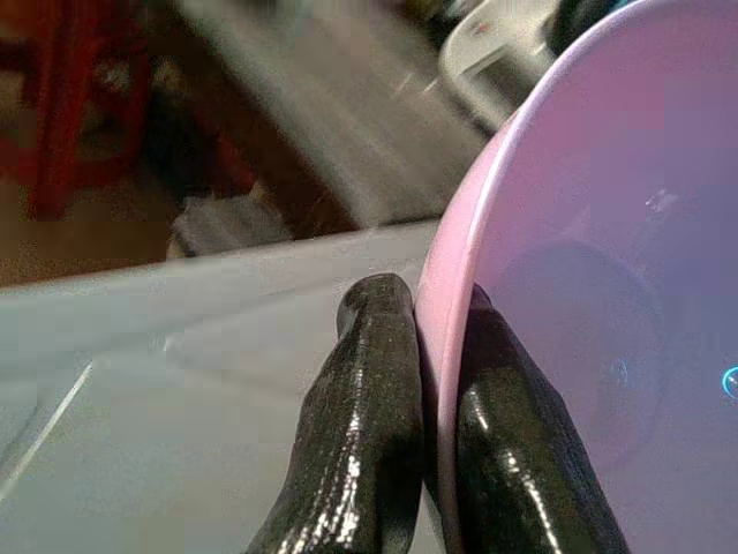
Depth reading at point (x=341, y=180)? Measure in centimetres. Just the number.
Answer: 32.8
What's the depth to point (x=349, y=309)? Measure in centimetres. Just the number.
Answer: 7.7
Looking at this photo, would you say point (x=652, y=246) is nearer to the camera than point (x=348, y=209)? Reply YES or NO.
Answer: YES
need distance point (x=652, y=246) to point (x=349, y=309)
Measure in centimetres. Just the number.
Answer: 10.7
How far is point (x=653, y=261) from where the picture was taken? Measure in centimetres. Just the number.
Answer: 13.9
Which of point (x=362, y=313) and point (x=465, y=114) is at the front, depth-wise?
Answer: point (x=362, y=313)
